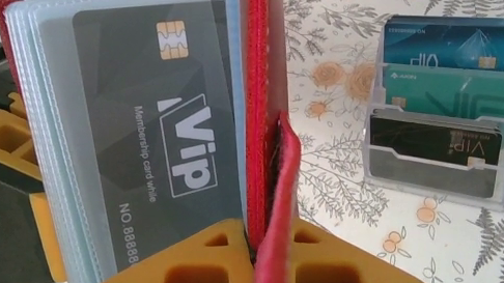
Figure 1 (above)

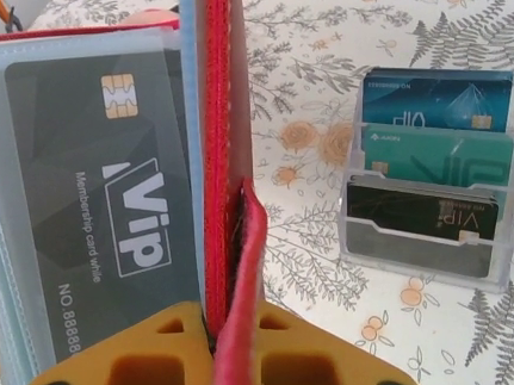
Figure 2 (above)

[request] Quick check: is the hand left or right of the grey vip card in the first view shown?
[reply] Right
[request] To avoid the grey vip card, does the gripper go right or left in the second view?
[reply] Right
